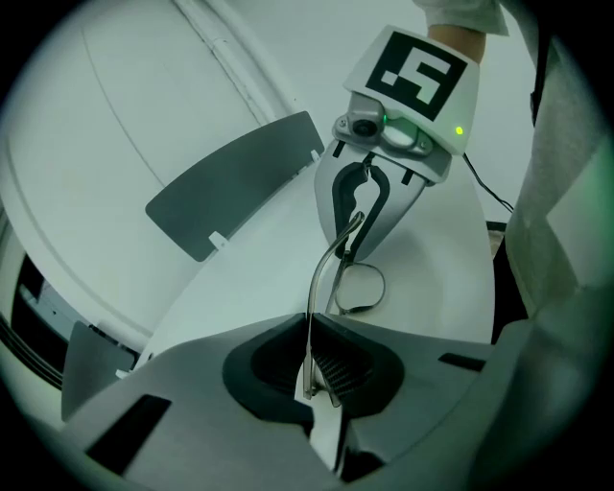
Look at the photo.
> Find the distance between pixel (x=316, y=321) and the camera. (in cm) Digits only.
10
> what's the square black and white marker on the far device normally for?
visual tracking of its position
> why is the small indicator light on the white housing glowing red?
It isn't red, the light is glowing yellow-green.
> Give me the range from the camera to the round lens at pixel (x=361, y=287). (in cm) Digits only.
15
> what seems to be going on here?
handling a thin metal tool with two grippers
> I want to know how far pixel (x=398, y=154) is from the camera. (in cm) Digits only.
10
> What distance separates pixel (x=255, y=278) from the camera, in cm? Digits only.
25
